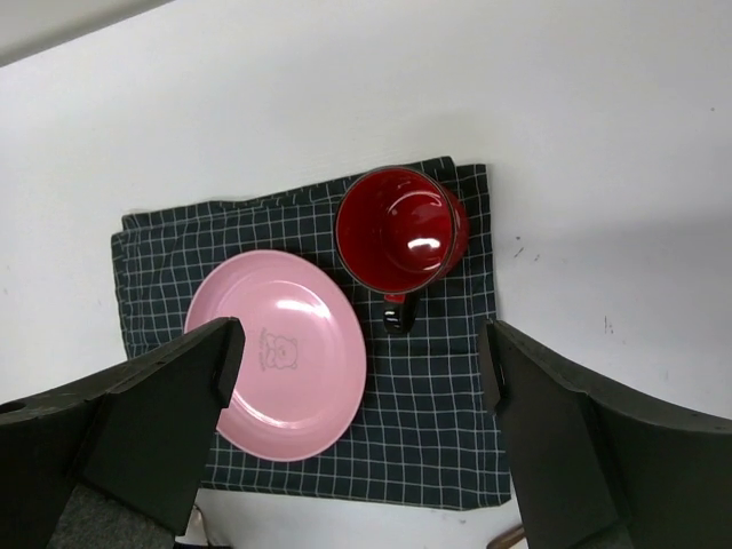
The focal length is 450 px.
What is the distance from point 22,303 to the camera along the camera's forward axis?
57.3 cm

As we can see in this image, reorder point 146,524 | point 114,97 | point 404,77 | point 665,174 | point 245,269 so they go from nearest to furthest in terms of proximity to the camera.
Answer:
point 146,524 → point 665,174 → point 404,77 → point 245,269 → point 114,97

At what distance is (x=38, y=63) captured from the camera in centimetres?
53.1

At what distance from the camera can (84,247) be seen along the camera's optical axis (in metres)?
0.528

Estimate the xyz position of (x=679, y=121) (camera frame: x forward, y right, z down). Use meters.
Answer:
(0.316, 0.216, -0.106)

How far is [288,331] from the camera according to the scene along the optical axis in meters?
0.433

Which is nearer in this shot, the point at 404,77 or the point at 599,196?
the point at 599,196

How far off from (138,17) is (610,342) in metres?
0.558

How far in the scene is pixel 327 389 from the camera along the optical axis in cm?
42.0

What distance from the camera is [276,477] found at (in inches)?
17.47

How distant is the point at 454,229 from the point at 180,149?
32.1 centimetres

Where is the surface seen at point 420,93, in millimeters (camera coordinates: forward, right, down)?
(378, 37, -150)

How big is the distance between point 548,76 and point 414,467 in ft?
1.126

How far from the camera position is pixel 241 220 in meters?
0.443

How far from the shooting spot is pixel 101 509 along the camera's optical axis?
0.079 metres

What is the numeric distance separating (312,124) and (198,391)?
338 millimetres

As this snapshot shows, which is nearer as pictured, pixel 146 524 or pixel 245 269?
pixel 146 524
